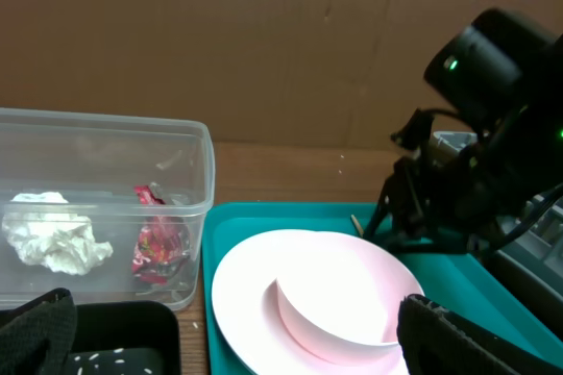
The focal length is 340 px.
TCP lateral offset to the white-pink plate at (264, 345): Right: 2.0 centimetres
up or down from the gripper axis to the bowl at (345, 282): Down
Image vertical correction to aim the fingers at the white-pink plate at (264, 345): Down
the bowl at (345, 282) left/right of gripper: Right
